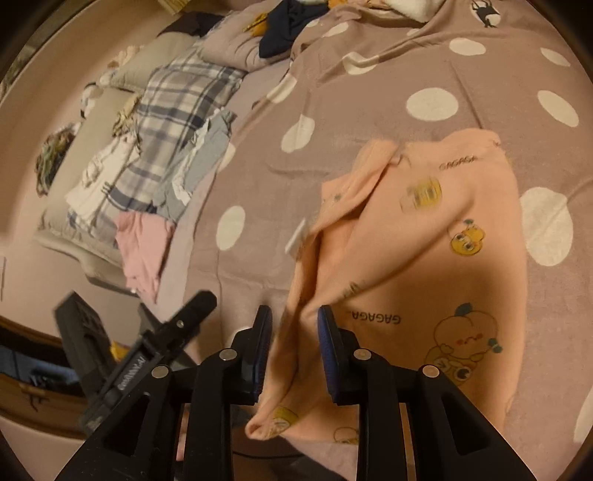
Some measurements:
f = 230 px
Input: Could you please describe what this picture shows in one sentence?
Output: A black gripper is held over a peach garment with cartoon prints, which lies on a polka-dot bedspread, with more clothes piled on a sofa in the background.
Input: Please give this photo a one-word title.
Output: Laundry
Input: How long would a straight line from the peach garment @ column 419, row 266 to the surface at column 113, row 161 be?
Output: About 0.749 metres
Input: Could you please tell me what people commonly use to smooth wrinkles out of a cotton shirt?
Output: An iron
